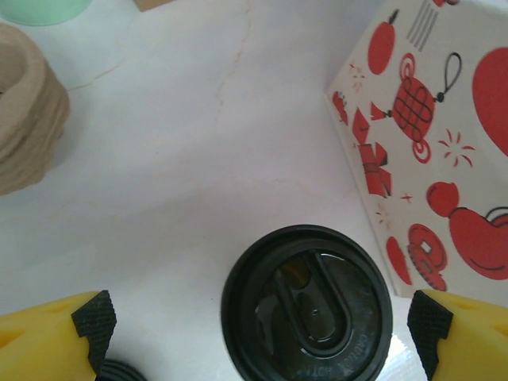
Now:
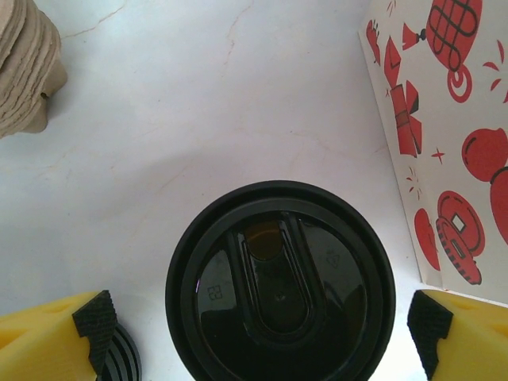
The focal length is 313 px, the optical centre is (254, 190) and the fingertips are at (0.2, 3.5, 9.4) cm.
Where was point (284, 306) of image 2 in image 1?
[320, 322]
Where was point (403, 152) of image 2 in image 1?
[372, 192]
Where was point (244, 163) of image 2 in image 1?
[239, 206]
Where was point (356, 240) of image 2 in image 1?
[367, 268]
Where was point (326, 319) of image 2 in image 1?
[353, 329]
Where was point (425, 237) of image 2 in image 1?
[397, 259]
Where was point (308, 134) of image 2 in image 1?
[291, 180]
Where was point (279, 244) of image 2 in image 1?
[308, 275]
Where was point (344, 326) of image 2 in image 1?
[365, 333]
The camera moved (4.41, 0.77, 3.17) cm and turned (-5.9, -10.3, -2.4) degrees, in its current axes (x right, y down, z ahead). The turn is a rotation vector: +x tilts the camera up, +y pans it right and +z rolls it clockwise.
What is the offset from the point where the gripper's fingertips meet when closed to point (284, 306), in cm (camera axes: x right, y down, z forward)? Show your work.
Match in image 1: (320, 322)
Lens distortion: small
With the camera's turn undone = (320, 322) rotated by (5.9, 10.3, 2.4) degrees = (373, 295)
Parallax in x = 373 - 284 = 89 px
Pixels from centre = 373 - 254 = 119 px
Depth = (focal length * move right - pixels from centre * move ahead) / parallax = (313 * 4.41 - 119 * 3.17) / 89 = (1380.33 - 377.23) / 89 = 1003.1 / 89 = 11.3 cm
Right of the camera = (x - centre x) * depth / focal length = (284 - 254) * 11.3 / 313 = 1.1 cm
Down from the camera = (y - centre y) * depth / focal length = (306 - 190) * 11.3 / 313 = 4.2 cm
From the fingertips = (right, down, depth) - fingertips = (1.1, 4.2, 11.3) - (0.2, 3.5, 9.4) = (0.9, 0.7, 1.9) cm
Would the fingertips close on that exact spot? maybe
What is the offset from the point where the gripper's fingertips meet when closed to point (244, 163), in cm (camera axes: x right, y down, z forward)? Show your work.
Match in image 1: (239, 206)
Lens distortion: small
With the camera's turn undone = (239, 206) rotated by (5.9, 10.3, 2.4) degrees = (296, 174)
Parallax in x = 296 - 244 = 52 px
Pixels from centre = 296 - 254 = 42 px
Depth = (focal length * move right - pixels from centre * move ahead) / parallax = (313 * 4.41 - 42 * 3.17) / 52 = (1380.33 - 133.14) / 52 = 1247.19 / 52 = 24.0 cm
Right of the camera = (x - centre x) * depth / focal length = (244 - 254) * 24.0 / 313 = -0.8 cm
Down from the camera = (y - centre y) * depth / focal length = (163 - 190) * 24.0 / 313 = -2.1 cm
From the fingertips = (right, down, depth) - fingertips = (-0.8, -2.1, 24.0) - (0.2, 3.5, 9.4) = (-1.0, -5.6, 14.6) cm
Would the fingertips close on that exact spot? no
